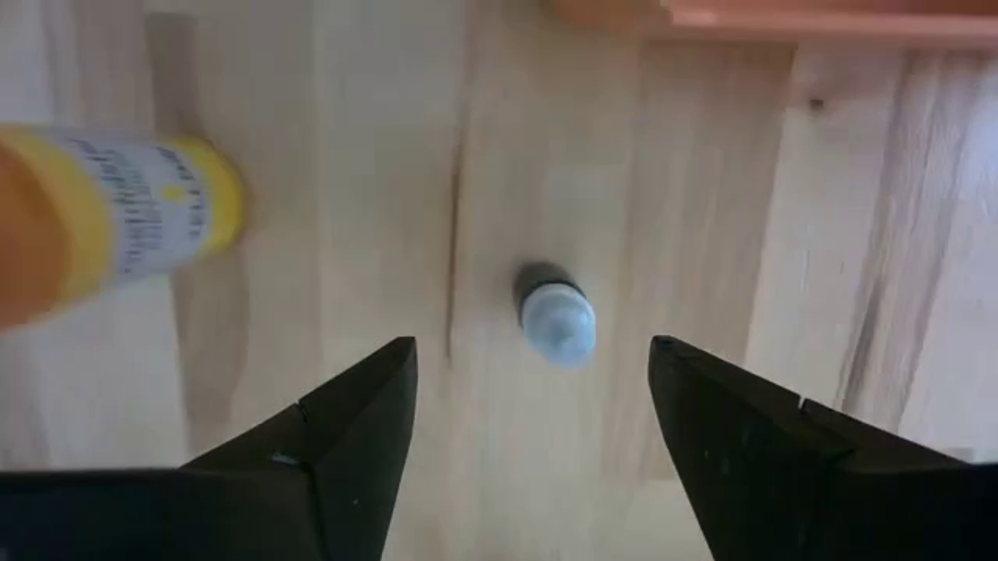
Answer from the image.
Question: How long is a straight line from the fingertips to the yellow bottle located at (109, 211)?
A. 0.088 m B. 0.132 m
Answer: A

